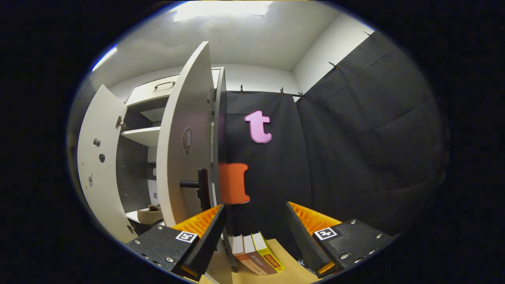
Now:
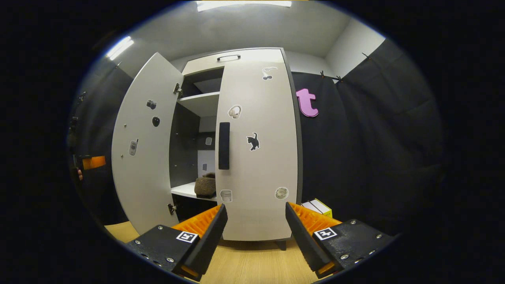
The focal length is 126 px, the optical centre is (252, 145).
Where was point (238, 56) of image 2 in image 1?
[173, 84]
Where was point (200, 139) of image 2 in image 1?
[148, 169]
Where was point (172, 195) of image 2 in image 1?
[127, 219]
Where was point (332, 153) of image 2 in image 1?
[286, 181]
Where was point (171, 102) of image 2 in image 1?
[113, 137]
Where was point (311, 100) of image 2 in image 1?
[265, 123]
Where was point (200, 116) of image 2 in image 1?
[148, 146]
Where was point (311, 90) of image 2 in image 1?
[265, 111]
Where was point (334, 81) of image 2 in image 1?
[295, 98]
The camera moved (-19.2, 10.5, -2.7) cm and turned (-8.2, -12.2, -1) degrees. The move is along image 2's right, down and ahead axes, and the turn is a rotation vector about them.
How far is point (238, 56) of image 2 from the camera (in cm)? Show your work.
In image 1: (173, 84)
Lens distortion: too large to triangulate
Depth ~ 45.3 cm
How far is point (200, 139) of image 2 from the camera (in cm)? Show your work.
In image 1: (148, 169)
Lens distortion: too large to triangulate
Depth ~ 72.0 cm
